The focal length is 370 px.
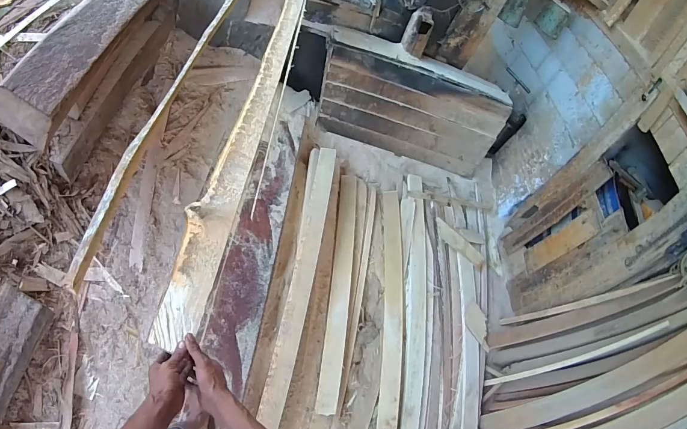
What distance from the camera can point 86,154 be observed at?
1.32 meters

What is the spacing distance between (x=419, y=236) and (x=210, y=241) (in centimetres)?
155.7

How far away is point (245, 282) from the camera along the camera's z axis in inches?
59.40

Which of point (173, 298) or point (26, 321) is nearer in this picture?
point (173, 298)

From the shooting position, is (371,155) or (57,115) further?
(371,155)

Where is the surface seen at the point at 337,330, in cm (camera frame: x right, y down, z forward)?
(-1.6, 54.2, 167.5)

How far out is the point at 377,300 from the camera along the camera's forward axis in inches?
73.30

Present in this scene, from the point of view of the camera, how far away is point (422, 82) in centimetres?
193.0

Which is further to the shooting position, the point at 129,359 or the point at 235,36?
the point at 235,36

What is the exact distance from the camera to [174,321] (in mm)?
587

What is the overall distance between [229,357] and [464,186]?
1.87 m

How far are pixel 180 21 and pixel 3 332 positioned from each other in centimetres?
192.4

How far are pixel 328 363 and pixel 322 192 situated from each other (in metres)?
0.84

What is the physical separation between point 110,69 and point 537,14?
93.37 inches

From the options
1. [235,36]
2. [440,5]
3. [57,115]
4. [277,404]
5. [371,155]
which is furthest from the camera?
[371,155]

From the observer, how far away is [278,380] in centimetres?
137.3

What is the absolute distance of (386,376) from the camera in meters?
1.61

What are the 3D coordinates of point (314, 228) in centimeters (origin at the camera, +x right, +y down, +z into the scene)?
(-14.2, 7.0, 180.0)

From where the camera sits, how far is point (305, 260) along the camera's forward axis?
1.70 m

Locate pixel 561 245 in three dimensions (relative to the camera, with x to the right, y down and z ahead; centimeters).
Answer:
(122.7, 18.5, 178.8)

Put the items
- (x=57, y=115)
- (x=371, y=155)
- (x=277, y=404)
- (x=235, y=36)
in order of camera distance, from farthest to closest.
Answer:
(x=371, y=155), (x=235, y=36), (x=277, y=404), (x=57, y=115)

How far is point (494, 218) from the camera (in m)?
2.38

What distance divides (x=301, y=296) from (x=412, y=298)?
61.7cm
